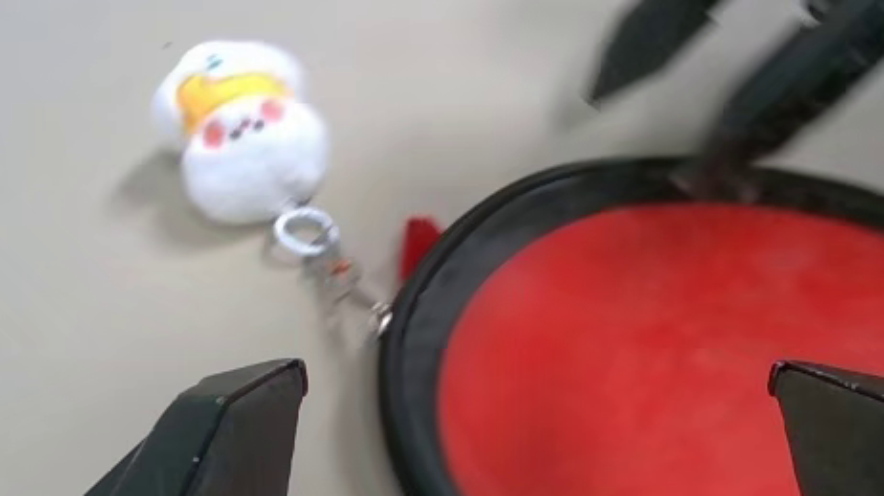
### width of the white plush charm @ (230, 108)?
approximately 4.6 cm

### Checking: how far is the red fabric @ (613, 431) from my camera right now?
approximately 20.9 cm

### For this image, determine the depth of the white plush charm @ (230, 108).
approximately 25.7 cm

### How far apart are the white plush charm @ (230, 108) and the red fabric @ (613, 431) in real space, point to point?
approximately 16.7 cm

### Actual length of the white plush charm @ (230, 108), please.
approximately 6.6 cm

